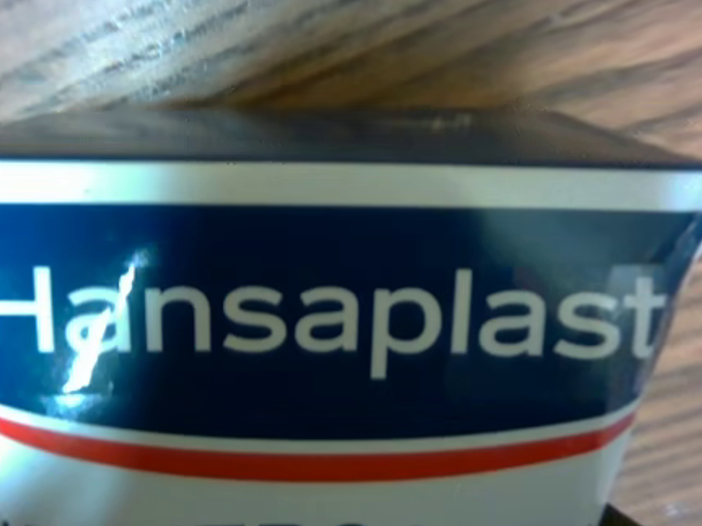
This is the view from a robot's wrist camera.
Input: Estimate the camera's range to point 113,44.
A: 12.0 centimetres B: 7.7 centimetres
Output: B: 7.7 centimetres
Input: What distance is there between point 113,44 and point 82,62?
Output: 0.6 centimetres
Input: Checking: how far is point 614,59 from my camera right now?
A: 6.2 centimetres B: 4.4 centimetres C: 12.6 centimetres D: 8.9 centimetres
Output: D: 8.9 centimetres
Input: I need to know: is point 337,435 nearer the camera than point 147,64 is?
A: No B: Yes
Output: B: Yes
Input: Please report the distance between the lens and point 313,381.
A: 5.3 centimetres B: 1.8 centimetres C: 3.1 centimetres D: 1.1 centimetres
Output: A: 5.3 centimetres
